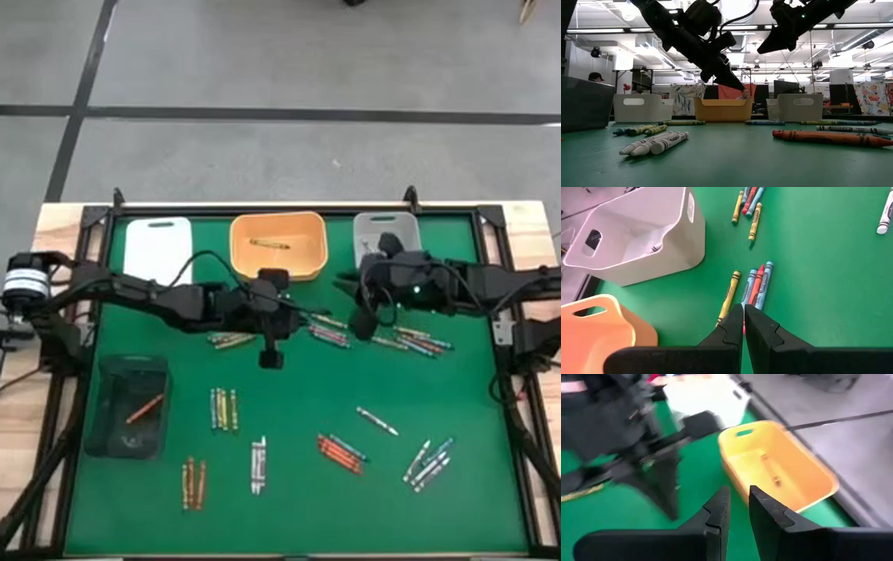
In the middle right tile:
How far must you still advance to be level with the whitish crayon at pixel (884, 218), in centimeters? 11.3
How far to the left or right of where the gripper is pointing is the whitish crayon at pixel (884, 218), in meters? right 0.172
